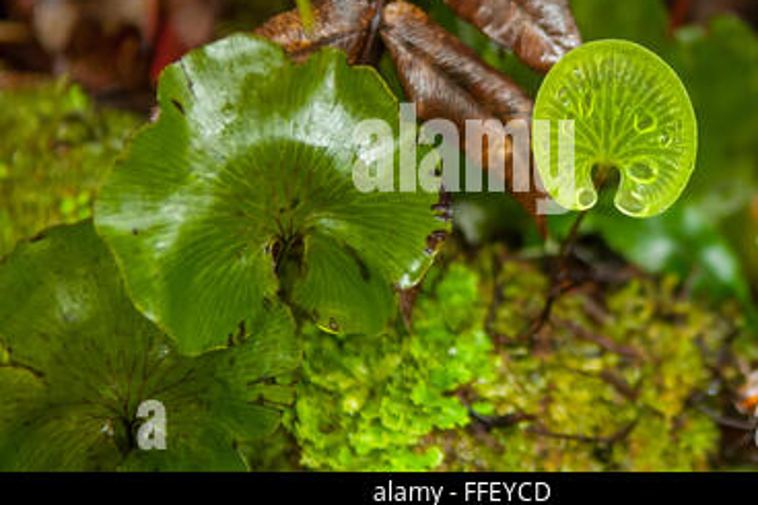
distance camera to the green leaf with notch located at (266, 196): 25cm.
the green leaf with notch located at (266, 196) width (real): 7cm.
the tiny fern shoot located at (614, 128) real width: 3cm.
